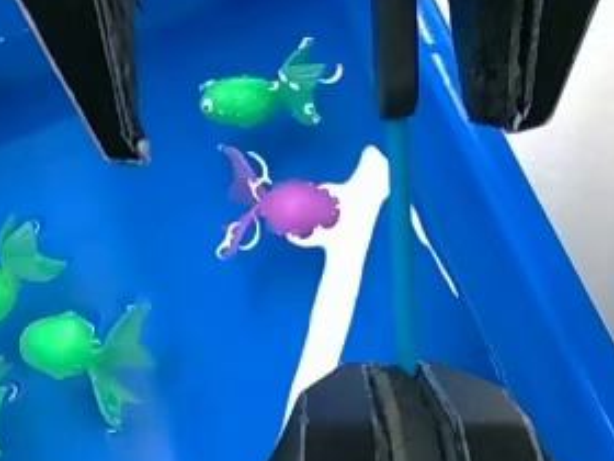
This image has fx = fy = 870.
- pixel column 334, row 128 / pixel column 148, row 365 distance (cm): 8.1
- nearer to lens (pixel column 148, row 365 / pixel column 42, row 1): pixel column 42, row 1
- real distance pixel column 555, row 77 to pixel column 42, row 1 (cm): 5.1
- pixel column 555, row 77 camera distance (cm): 8.9
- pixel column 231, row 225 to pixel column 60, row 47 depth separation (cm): 13.9
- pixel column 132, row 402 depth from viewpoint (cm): 21.7
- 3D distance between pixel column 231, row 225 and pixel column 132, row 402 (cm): 5.3
